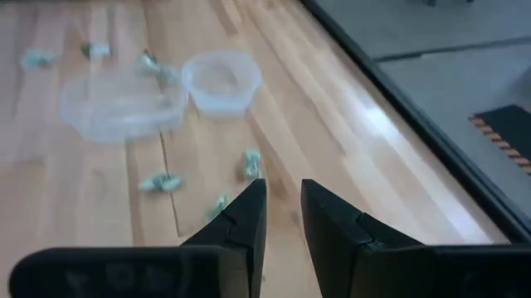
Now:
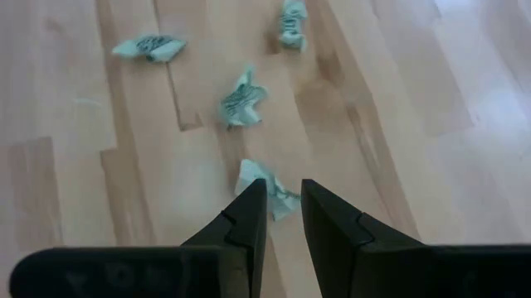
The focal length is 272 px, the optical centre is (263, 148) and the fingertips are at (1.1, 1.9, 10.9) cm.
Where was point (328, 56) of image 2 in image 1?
[276, 182]
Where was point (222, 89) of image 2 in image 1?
[208, 208]
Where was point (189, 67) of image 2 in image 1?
[186, 195]
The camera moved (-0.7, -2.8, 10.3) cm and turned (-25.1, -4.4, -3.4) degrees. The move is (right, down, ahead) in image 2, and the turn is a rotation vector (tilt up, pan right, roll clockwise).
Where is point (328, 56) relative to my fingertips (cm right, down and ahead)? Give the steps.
In image 1: (276, 182)
Lens distortion: small
With the camera's turn undone = (276, 182) rotated by (25.1, 4.4, 3.4) degrees = (300, 61)
Shift in x = 300 - 328 = -28 px
Pixels from centre = 300 - 263 = 37 px
Depth = (focal length * move right - pixels from centre * move ahead) / shift = (272 * (-0.7) - 37 * 10.3) / (-28) = (-190.4 - 381.1) / (-28) = -571.5 / (-28) = 20.4 cm
Right of the camera = (x - centre x) * depth / focal length = (328 - 263) * 20.4 / 272 = 4.9 cm
Down from the camera = (y - centre y) * depth / focal length = (56 - 148) * 20.4 / 272 = -6.9 cm
From the fingertips = (right, down, depth) - fingertips = (4.9, -6.9, 20.4) - (1.1, 1.9, 10.9) = (3.8, -8.8, 9.5) cm
Between the fingers? no
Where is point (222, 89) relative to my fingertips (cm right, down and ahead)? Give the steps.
In image 1: (208, 208)
Lens distortion: small
With the camera's turn undone = (208, 208) rotated by (25.1, 4.4, 3.4) degrees = (230, 84)
Shift in x = 230 - 222 = 8 px, too small to triangulate
Depth by eye: about 20.2 cm
Right of the camera = (x - centre x) * depth / focal length = (222 - 263) * 20.2 / 272 = -3.0 cm
Down from the camera = (y - centre y) * depth / focal length = (89 - 148) * 20.2 / 272 = -4.4 cm
From the fingertips = (right, down, depth) - fingertips = (-3.0, -4.4, 20.2) - (1.1, 1.9, 10.9) = (-4.1, -6.3, 9.3) cm
Between the fingers? no
